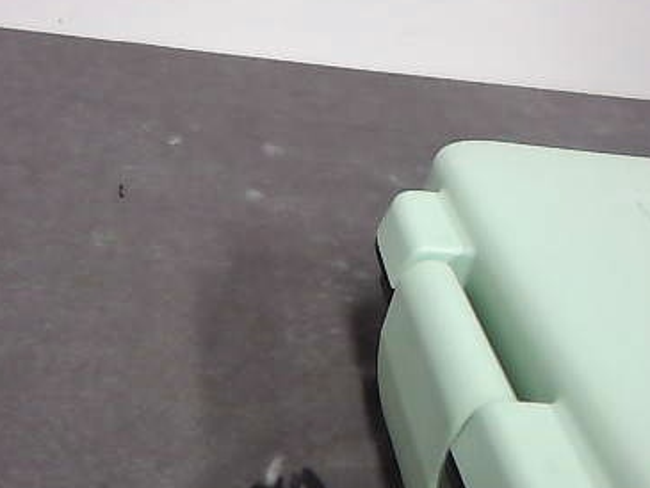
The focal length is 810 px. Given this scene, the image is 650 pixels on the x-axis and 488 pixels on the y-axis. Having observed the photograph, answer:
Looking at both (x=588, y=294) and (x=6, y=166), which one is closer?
(x=588, y=294)

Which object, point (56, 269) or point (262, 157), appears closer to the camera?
point (56, 269)

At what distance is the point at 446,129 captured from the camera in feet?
2.052

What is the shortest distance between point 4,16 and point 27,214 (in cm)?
32.2

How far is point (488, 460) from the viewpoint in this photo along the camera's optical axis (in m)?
0.203

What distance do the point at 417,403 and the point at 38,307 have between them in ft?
0.591

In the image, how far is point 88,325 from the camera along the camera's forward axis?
341 millimetres

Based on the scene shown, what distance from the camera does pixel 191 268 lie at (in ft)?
1.296

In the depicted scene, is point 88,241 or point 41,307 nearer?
point 41,307

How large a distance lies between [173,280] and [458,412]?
195mm

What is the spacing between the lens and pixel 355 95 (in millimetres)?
662

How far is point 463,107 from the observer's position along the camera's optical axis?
2.214ft

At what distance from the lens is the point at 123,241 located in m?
0.406

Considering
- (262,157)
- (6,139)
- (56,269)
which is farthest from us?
(262,157)

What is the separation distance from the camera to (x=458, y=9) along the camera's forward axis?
71.1 cm

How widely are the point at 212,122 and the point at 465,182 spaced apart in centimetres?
28.4

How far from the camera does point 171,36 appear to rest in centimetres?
69.0

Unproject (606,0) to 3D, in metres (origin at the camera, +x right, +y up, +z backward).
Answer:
(0.239, 0.206, -0.723)

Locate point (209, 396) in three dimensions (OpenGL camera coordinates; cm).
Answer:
(-4.6, -6.0, -31.5)

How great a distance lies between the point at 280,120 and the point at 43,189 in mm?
202

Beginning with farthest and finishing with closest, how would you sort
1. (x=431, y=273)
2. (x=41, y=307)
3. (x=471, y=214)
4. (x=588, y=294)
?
(x=41, y=307)
(x=471, y=214)
(x=431, y=273)
(x=588, y=294)

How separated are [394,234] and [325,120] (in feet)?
1.014

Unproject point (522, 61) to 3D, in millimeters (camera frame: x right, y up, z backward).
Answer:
(175, 161, -743)
